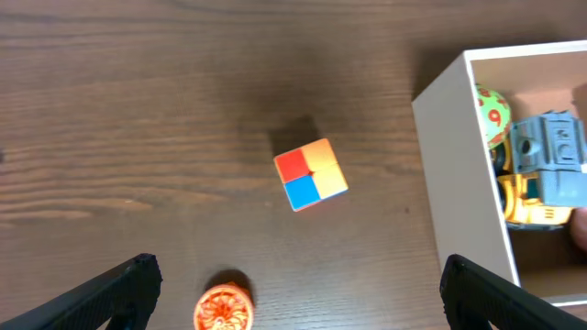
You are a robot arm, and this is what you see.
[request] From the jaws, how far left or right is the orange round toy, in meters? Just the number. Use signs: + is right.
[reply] -0.06
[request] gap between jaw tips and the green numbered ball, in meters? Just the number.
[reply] 0.24
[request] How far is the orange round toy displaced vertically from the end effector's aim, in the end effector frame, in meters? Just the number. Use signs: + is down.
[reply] 0.16
